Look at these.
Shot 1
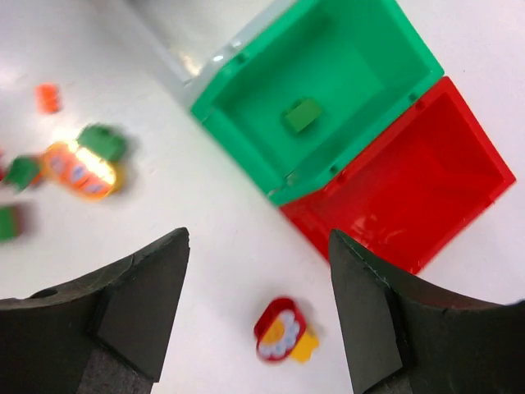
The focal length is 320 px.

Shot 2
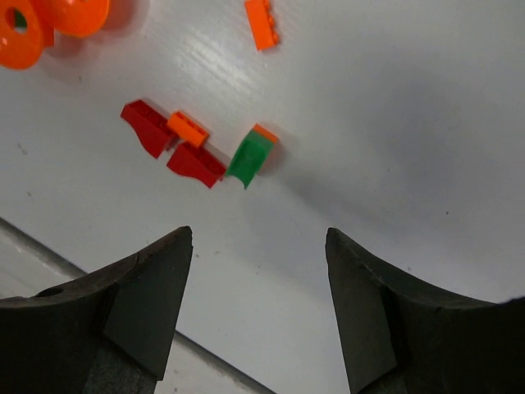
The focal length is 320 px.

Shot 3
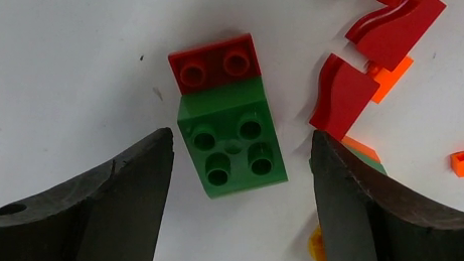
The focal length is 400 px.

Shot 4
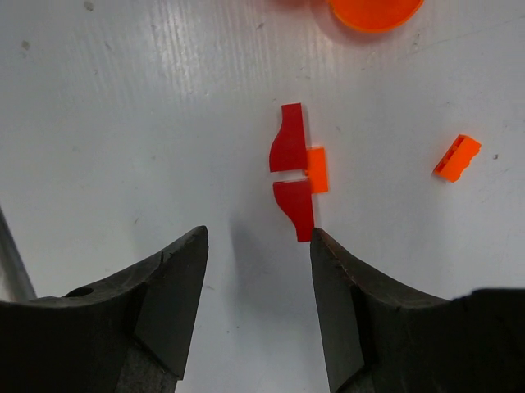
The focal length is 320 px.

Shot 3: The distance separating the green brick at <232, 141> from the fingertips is 10 mm.
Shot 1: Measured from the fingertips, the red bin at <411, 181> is 265 mm away.
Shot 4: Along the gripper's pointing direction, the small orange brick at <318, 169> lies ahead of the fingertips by 37 mm.
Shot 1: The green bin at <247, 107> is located 203 mm from the end effector's fingertips.
